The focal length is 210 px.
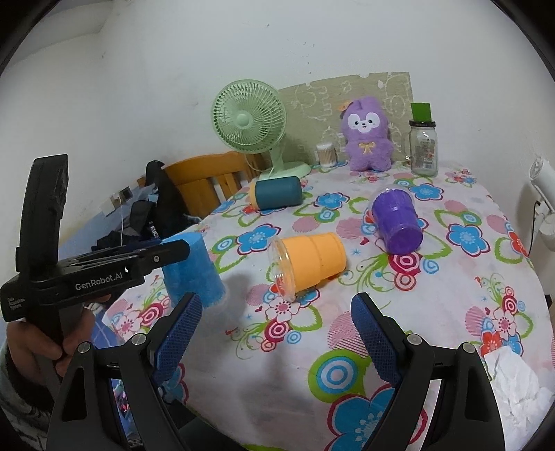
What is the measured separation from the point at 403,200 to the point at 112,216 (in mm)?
1477

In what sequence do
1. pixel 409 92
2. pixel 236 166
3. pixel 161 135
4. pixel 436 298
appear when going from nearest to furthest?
1. pixel 436 298
2. pixel 409 92
3. pixel 236 166
4. pixel 161 135

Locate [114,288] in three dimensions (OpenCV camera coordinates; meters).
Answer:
(-0.097, 0.031, 0.098)

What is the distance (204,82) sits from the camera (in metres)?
0.66

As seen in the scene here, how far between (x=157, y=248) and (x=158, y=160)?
1.15m

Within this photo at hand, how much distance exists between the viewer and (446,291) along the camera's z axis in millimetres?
182

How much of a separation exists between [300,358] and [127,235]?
117.8 centimetres

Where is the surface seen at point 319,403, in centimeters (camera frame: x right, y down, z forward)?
(3.7, 14.2, 14.0)

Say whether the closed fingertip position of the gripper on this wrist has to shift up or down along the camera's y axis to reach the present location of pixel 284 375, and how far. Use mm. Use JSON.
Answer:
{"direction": "down", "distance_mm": 94}

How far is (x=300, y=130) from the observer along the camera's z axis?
65.2cm

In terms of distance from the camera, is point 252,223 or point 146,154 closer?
point 252,223

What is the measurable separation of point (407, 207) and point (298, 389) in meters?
0.25

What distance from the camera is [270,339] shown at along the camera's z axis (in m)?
0.21

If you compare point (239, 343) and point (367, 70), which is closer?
point (239, 343)

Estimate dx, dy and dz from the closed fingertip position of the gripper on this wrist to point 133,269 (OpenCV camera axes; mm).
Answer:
(-90, -17, -19)

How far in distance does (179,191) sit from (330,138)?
826 mm

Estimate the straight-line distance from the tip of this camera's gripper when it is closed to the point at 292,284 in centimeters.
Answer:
9.7

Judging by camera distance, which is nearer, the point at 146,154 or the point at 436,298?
the point at 436,298

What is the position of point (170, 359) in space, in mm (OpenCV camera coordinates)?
(-44, 51, 71)

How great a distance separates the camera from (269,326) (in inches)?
8.92

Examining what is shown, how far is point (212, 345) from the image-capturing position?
0.724ft

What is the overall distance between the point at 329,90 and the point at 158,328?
0.70m

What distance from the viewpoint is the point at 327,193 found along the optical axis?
46.7cm

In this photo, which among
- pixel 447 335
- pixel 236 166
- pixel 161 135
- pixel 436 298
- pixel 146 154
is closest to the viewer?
pixel 447 335

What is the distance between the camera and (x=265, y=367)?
0.18 m

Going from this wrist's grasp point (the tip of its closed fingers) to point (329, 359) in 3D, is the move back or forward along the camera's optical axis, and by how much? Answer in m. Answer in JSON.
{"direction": "forward", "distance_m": 0.045}

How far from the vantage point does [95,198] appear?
96.9cm
